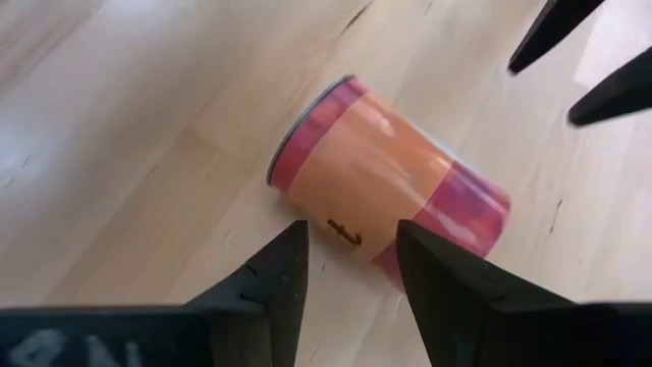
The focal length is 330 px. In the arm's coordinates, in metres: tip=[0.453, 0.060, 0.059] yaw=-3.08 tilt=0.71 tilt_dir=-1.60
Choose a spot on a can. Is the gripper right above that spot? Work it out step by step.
Can: pixel (392, 189)
Spot straight below the gripper: (335, 264)
Error right in the image ≈ 0.014 m
Error up in the image ≈ 0.021 m
Image right, in the arm's axes = (cos(yaw), sin(yaw)) = (cos(-3.08), sin(-3.08)) = (-0.998, -0.062)
Image up, in the arm's axes = (-sin(yaw), cos(yaw)) = (0.062, -0.998)
Move = error right × image right + error up × image up = 0.014 × (-0.998, -0.062) + 0.021 × (0.062, -0.998) = (-0.013, -0.022) m
Goal = tip + move = (0.453, 0.060) + (-0.013, -0.022) = (0.440, 0.038) m
Length of the move = √((-0.013)² + (-0.022)²) = 0.026 m
Lined up (within 0.02 m)? 0.026 ≥ 0.02, so no
